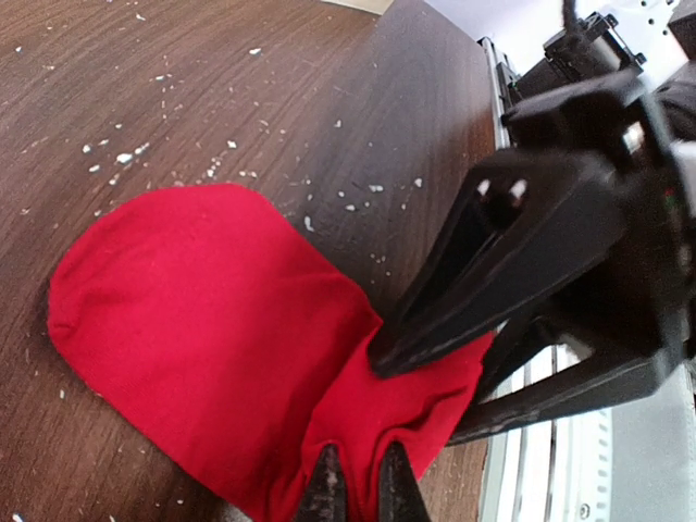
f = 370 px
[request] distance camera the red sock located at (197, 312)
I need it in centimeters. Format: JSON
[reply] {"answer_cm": 10.0}
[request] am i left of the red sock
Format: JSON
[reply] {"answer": false}
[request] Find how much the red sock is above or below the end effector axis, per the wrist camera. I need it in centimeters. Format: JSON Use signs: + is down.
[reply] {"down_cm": -3.3}
